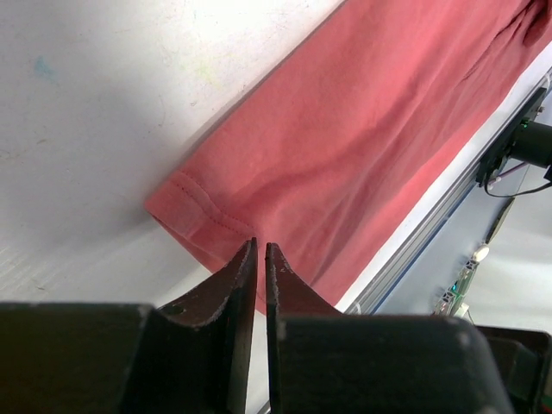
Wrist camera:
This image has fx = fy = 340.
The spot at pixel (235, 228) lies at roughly 0.179 meters from the camera.
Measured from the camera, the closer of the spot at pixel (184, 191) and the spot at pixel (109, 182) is the spot at pixel (109, 182).
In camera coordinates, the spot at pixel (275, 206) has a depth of 0.192 meters.
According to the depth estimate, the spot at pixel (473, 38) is 0.277 meters from the camera.
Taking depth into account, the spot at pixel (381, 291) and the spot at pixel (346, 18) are 0.365 meters apart.
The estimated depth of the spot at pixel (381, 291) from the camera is 0.453 meters.
